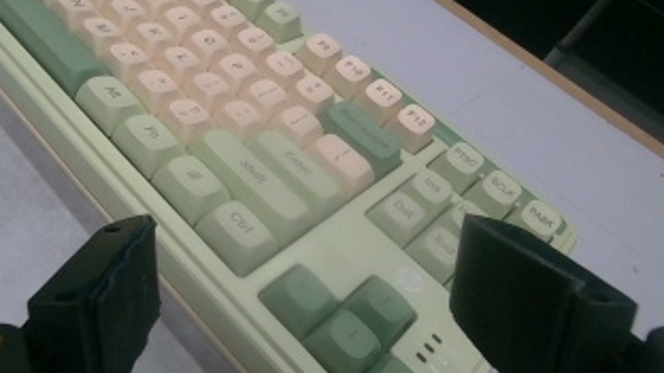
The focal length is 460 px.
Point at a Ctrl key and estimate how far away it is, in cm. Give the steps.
Position in the image: (230, 229)
Edges: (212, 211), (262, 261)
Span in pixels = sqrt((262 - 212)^2 + (261 - 211)^2) = 71 px
Real span: about 2.2 cm
Distance = focal length * real span / span in pixels = 460 * 2.2 / 71 = 14.3 cm
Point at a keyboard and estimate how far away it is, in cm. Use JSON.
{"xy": [224, 126], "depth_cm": 17.8}
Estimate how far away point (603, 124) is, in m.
0.361
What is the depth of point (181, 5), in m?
0.218
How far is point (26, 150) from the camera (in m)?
0.175
